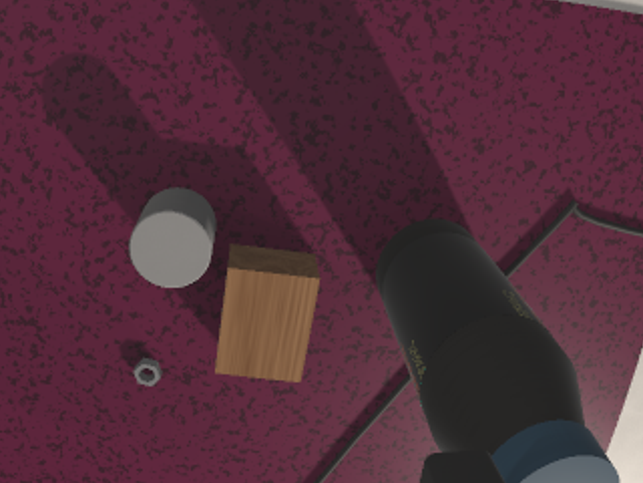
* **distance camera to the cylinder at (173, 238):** 21.2 centimetres
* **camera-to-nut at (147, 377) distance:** 25.9 centimetres
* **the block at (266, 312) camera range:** 23.0 centimetres
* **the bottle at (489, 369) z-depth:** 15.7 centimetres
